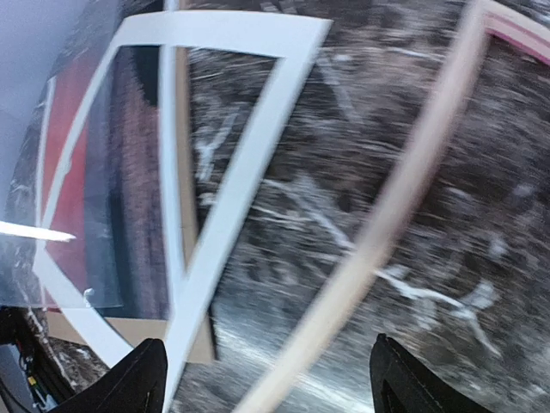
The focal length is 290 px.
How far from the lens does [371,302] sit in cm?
18.4

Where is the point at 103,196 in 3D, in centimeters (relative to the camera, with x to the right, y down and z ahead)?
(-18.0, -1.2, 29.0)

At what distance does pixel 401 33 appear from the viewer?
0.640 feet

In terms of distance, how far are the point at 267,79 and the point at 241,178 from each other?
0.088 metres

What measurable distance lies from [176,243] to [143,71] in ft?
0.674

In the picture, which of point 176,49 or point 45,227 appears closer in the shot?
point 176,49

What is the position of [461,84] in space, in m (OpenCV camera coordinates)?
(0.145, -0.091, 0.174)

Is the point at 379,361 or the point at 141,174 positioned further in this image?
the point at 141,174

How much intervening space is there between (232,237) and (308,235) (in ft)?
0.199

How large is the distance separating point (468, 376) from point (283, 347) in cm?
14.0

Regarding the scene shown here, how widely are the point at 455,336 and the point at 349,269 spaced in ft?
0.300

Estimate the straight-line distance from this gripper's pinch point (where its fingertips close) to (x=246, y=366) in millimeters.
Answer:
139

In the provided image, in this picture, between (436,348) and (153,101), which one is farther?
(153,101)

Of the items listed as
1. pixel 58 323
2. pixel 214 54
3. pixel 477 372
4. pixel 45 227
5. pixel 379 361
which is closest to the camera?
pixel 379 361

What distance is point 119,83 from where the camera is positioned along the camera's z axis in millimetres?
310

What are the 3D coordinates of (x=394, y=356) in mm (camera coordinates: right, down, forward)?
(39, 45, 76)

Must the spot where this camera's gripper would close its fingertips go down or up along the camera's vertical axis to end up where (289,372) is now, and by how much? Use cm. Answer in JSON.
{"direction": "down", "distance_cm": 7.2}

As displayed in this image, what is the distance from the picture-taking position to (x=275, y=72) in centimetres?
23.2

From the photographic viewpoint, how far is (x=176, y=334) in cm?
23.3

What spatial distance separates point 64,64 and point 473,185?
61.4 cm

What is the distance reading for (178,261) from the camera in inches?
9.46

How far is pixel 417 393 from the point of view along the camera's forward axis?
59 mm

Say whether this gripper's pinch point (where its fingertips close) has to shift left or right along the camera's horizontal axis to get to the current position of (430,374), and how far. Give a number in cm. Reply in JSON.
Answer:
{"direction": "right", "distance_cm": 4.5}

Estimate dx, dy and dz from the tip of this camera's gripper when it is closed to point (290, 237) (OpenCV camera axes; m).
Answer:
(0.017, -0.030, 0.118)

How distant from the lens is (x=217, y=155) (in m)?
0.243

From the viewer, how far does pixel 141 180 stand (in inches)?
10.60

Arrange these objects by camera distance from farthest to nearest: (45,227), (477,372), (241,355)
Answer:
(45,227), (241,355), (477,372)
